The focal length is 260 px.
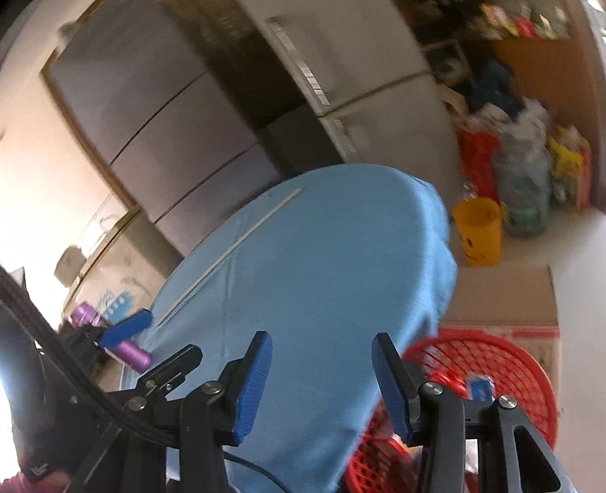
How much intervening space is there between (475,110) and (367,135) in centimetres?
73.6

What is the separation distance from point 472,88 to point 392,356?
1.652m

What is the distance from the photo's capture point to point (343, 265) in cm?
39.4

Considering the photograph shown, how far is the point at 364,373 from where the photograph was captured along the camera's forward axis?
0.244 m

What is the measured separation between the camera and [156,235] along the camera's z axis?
4.178 ft

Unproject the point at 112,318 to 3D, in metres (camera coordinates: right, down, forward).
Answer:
(-1.237, 0.425, 1.314)

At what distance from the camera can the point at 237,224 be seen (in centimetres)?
82.7

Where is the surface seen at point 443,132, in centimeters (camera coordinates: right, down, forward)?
(58.0, -49.5, 91.7)

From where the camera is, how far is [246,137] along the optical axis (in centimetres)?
88.0

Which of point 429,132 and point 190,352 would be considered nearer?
point 190,352

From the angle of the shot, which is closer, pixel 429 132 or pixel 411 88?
pixel 411 88

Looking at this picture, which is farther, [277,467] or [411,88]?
[411,88]

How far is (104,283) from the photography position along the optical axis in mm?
1182

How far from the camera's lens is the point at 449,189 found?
1.060 metres

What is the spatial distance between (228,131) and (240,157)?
0.112m

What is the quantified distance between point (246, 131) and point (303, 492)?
0.980m

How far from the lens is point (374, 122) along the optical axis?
888 mm

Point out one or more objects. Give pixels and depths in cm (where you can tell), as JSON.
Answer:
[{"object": "purple bottle", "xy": [131, 353], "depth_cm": 47.6}, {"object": "water jug", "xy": [523, 180]}, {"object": "blue packet", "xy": [480, 387], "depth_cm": 24.2}, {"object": "basket", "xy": [506, 351], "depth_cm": 20.8}, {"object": "yellow bucket", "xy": [478, 236], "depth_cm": 77.2}, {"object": "cardboard box", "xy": [502, 296], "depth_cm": 36.0}]
